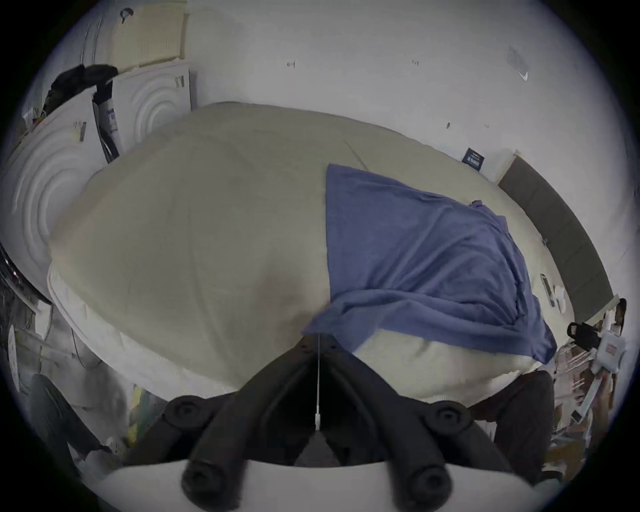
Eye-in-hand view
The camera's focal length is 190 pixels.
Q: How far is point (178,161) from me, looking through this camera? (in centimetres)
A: About 33 cm.
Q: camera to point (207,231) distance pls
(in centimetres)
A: Close to 24 cm.
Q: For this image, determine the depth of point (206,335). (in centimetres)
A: Somewhere near 17 cm.
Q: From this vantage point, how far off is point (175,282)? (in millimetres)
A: Close to 188 mm.
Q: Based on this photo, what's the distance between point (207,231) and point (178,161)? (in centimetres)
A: Just about 28 cm.
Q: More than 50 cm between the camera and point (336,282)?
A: Nope
